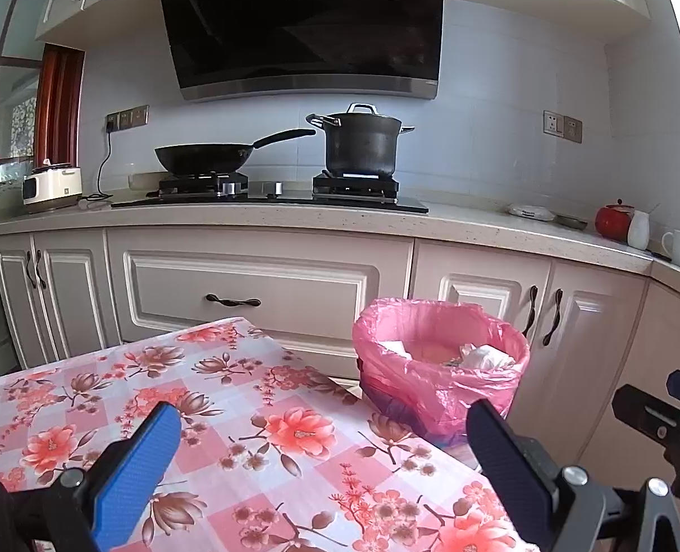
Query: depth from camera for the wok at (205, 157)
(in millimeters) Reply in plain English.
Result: The distance from the camera to the wok at (205, 157) is 859 millimeters.
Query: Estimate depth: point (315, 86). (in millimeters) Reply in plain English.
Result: Point (315, 86) is at a depth of 1017 millimeters.
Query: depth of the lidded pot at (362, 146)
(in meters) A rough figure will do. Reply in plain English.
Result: The camera is separated from the lidded pot at (362, 146) by 0.81 meters.
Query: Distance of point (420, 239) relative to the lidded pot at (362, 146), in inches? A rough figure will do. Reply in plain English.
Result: As the crow flies, the lidded pot at (362, 146) to point (420, 239) is 12 inches.
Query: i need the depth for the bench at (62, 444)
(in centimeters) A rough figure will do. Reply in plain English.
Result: Relative to the camera, the bench at (62, 444) sits at a depth of 25 centimeters.
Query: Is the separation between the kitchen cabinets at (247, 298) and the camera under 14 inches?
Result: Nope.
